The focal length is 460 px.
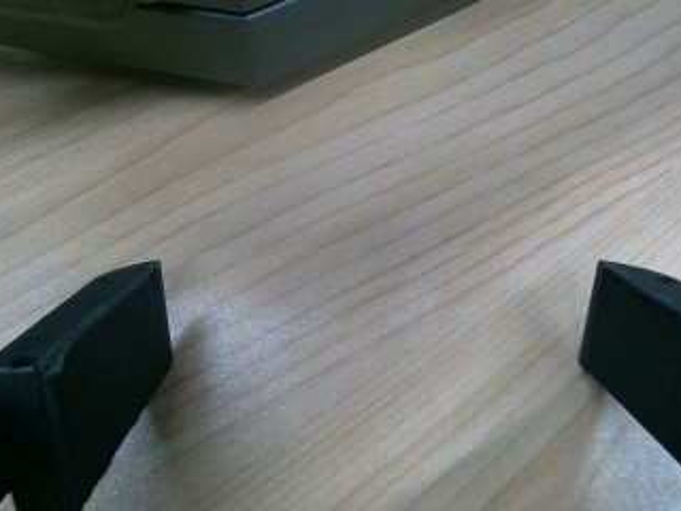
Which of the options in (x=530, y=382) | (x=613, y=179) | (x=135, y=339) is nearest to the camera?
(x=135, y=339)

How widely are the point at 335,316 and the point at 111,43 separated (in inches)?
3.53

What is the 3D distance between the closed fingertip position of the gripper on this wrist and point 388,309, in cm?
1.5

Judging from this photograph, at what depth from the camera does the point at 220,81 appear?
132mm

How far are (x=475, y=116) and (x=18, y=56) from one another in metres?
0.137

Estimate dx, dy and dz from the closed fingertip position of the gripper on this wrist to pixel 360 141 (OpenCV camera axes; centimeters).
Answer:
(-0.1, -3.7, 0.8)

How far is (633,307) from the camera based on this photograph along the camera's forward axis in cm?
7.6

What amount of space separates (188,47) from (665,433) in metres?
0.123

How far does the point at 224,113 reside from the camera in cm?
12.6

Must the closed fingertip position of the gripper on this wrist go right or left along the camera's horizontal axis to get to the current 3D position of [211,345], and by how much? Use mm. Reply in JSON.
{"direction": "left", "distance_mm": 33}

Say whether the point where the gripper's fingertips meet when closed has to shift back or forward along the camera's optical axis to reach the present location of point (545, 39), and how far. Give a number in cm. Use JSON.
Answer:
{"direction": "forward", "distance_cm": 2.7}

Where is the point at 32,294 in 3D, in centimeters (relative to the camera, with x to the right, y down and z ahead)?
(-6.8, 0.9, 10.0)

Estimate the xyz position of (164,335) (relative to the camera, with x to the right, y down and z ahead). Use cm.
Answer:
(-3.2, 1.4, 8.2)

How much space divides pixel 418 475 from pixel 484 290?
0.134 ft

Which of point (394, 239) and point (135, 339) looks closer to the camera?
point (135, 339)

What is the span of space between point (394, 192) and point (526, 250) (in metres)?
0.033

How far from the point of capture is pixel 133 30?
0.362 feet

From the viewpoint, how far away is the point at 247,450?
0.086 metres

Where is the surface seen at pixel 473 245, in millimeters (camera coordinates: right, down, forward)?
(31, -2, 107)

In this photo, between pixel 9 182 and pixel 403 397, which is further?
pixel 9 182

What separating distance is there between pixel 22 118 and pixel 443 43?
4.84 inches

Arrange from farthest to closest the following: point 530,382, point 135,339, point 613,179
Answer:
point 613,179, point 530,382, point 135,339

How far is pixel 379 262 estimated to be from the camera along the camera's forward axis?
0.344ft

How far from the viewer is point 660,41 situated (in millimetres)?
140

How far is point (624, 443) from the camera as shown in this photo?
0.287ft

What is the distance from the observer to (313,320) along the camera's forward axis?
9.8 cm
